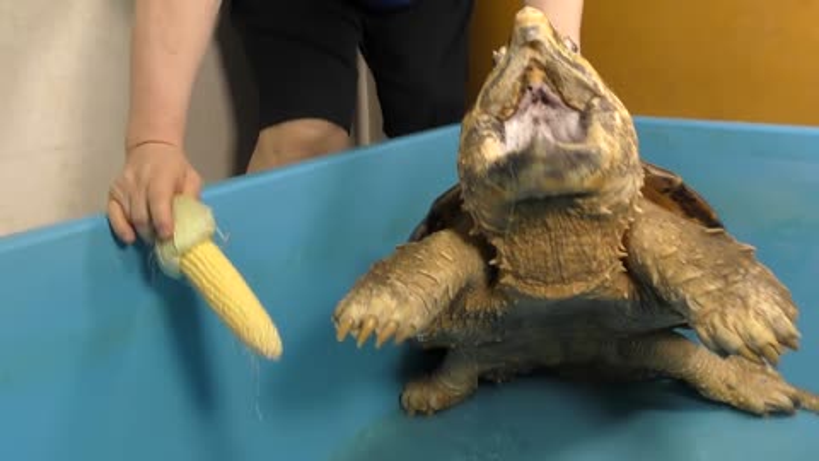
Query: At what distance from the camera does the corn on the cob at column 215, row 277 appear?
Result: Approx. 4.2 feet.
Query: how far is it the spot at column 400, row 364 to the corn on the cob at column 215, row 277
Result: Approx. 1.6 feet.
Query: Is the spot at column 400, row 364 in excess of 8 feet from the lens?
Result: No.
